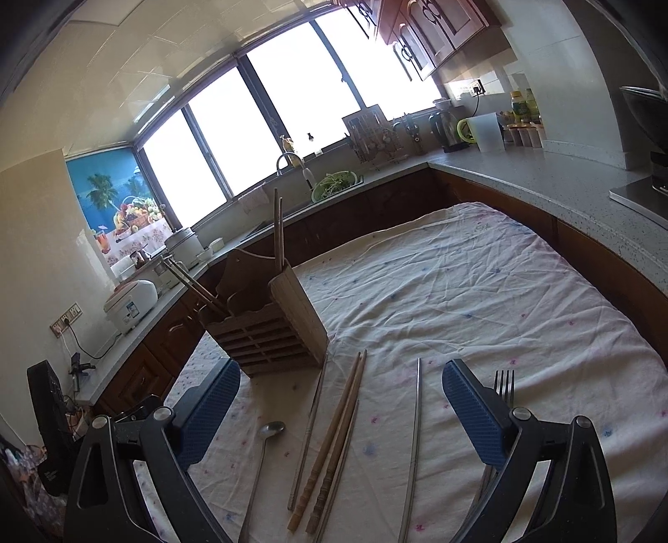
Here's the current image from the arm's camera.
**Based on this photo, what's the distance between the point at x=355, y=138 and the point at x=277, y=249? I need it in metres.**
about 1.402 meters

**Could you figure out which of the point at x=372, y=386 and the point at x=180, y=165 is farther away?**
the point at x=180, y=165

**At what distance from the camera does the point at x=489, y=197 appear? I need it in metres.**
about 0.593 meters

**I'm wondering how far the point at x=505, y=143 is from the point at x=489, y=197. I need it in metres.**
about 0.488 meters

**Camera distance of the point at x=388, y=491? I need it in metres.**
about 0.163 meters

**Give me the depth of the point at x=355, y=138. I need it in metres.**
about 1.396 meters

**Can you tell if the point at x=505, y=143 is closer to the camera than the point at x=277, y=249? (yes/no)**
no

